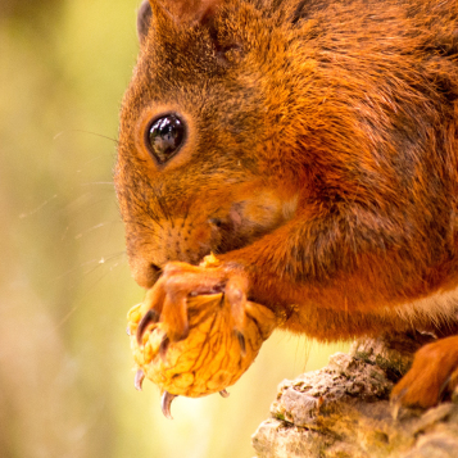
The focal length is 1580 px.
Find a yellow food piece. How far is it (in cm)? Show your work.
Location: (200, 345)
Edge pixels: (136, 363), (273, 325)
Apparent span = √((273 − 136)² + (363 − 325)²) = 142 px
True span ≈ 2.9 cm
Depth = focal length × true span / apparent span = 1580 × 2.9 / 142 = 32.3 cm
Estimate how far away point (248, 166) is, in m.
0.353
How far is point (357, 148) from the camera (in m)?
0.341
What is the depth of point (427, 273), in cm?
33.6
